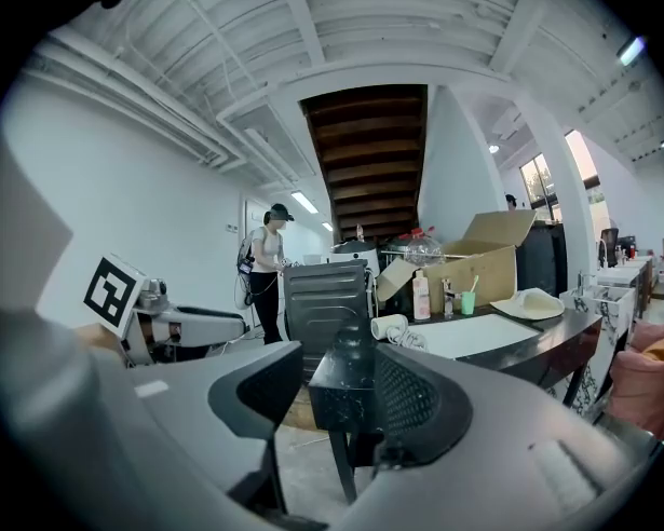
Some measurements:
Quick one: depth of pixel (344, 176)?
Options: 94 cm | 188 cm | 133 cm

188 cm

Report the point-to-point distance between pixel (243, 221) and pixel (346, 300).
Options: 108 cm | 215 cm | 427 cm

215 cm

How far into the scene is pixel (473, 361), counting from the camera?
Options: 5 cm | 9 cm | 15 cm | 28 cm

28 cm

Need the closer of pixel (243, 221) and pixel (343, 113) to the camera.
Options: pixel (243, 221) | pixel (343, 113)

pixel (343, 113)

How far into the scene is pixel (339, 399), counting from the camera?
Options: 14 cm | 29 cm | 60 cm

29 cm

